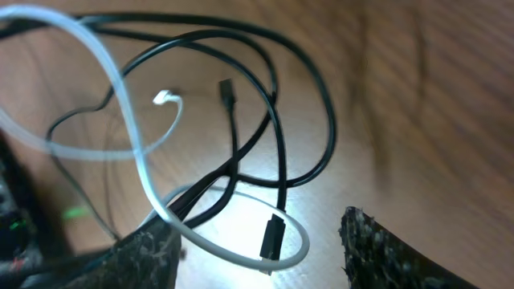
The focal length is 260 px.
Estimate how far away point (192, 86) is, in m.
0.28
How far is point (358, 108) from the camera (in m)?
0.21
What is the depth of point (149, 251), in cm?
6.9
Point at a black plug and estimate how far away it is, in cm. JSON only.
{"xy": [226, 83], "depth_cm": 25.8}
